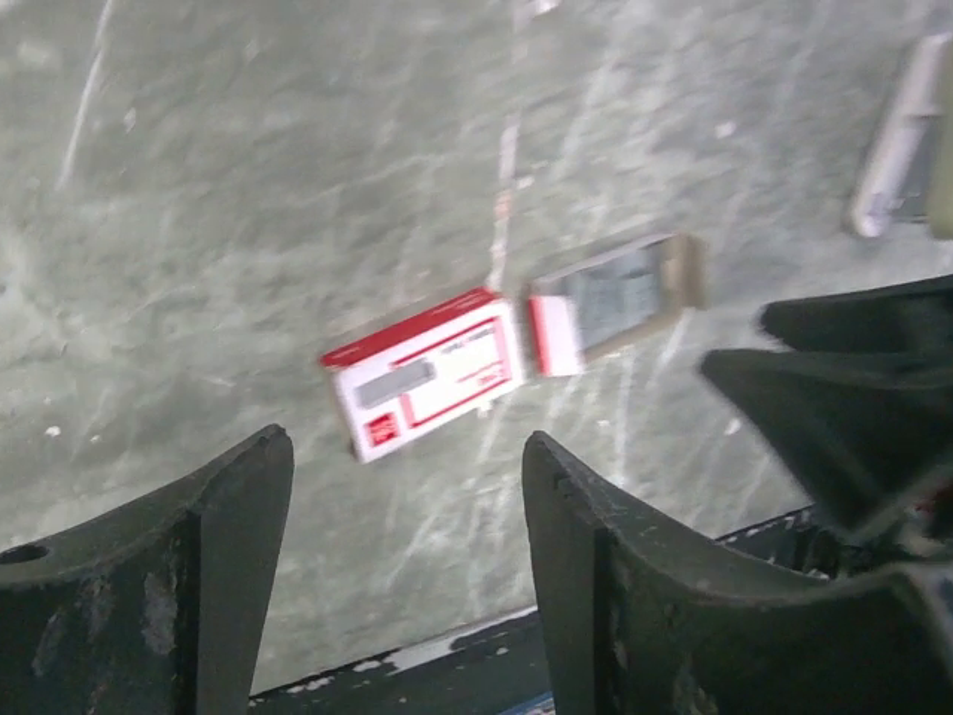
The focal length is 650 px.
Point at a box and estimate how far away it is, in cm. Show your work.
Location: (431, 368)
Edge pixels: (406, 319), (450, 421)
Size in pixels = √((450 − 406)² + (421 − 319)²) = 111 px
True size ≈ 4.0 cm
Depth = focal length × true size / size in pixels = 650 × 4.0 / 111 = 23.4 cm
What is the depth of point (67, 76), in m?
0.160
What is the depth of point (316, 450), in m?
0.227
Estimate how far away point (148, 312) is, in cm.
18.6
